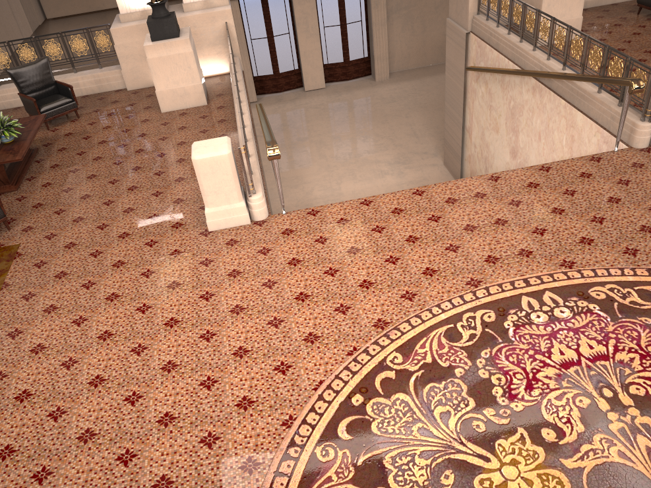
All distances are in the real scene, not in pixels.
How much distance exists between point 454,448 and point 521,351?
1023 millimetres

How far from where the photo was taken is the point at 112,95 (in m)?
10.1

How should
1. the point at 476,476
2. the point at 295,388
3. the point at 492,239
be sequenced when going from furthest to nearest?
the point at 492,239
the point at 295,388
the point at 476,476

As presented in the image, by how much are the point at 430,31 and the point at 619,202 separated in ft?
44.5

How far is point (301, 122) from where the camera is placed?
16.0 meters

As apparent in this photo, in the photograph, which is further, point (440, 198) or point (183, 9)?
point (183, 9)

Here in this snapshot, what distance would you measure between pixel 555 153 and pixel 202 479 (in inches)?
262

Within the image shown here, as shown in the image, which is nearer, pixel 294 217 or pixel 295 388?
pixel 295 388

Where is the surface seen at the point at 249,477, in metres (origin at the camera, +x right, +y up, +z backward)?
(-0.48, -1.48, -3.54)

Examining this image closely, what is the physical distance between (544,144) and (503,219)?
3342 millimetres

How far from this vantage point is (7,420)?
4.20m

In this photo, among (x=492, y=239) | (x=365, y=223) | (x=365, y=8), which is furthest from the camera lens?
(x=365, y=8)

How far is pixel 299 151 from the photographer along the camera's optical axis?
14.5 metres

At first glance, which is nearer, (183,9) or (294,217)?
(294,217)

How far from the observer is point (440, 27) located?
58.7ft

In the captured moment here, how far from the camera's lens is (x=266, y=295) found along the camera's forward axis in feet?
16.7

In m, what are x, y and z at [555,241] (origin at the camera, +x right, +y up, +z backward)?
(2.07, 0.02, -5.25)

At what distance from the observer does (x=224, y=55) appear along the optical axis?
33.2ft

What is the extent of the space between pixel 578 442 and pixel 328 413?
5.31 ft

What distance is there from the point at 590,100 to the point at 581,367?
433cm

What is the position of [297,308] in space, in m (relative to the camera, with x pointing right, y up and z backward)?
(-0.23, -0.54, -4.89)

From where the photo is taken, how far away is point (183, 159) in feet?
25.1

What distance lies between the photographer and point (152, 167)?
753 cm
